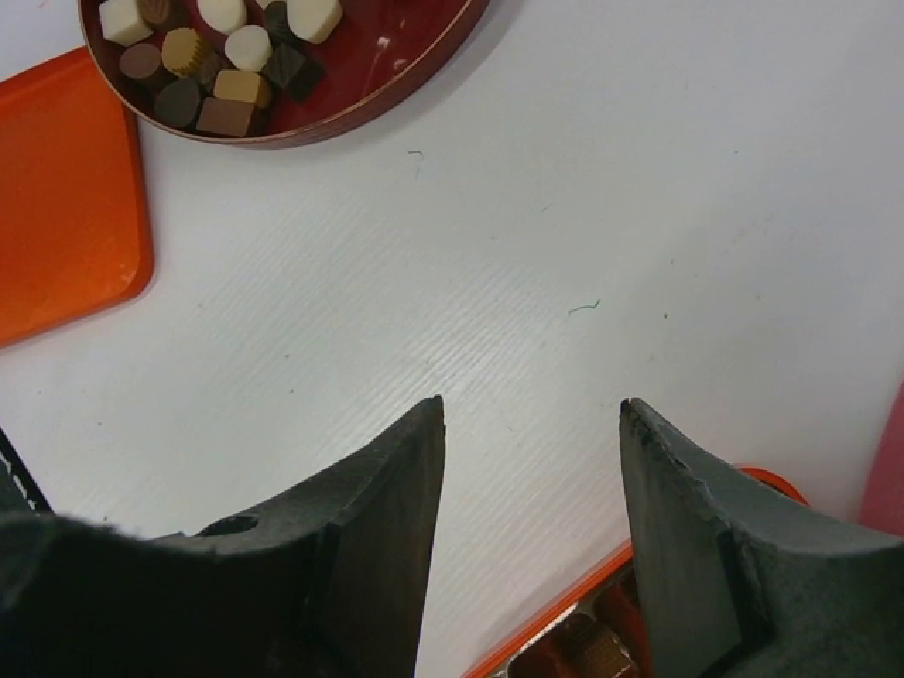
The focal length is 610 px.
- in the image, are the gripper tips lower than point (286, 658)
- no
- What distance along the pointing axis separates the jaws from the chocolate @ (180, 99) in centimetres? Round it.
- 26 centimetres
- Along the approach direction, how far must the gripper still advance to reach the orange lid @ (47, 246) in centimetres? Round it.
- 22 centimetres
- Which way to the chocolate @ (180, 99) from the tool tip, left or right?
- left
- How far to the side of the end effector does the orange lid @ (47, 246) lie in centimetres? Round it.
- 32 centimetres to the left
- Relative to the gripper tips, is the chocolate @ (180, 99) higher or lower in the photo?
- higher
